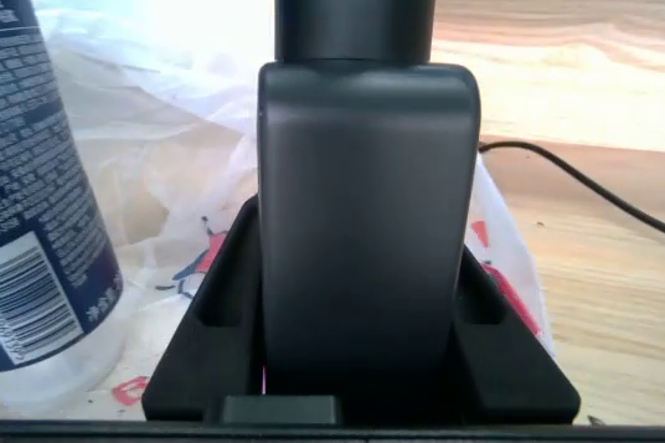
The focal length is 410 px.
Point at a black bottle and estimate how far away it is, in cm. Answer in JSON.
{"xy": [371, 112], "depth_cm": 6.0}
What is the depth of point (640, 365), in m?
0.15
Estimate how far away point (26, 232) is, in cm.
11.4
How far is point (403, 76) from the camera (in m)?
0.06
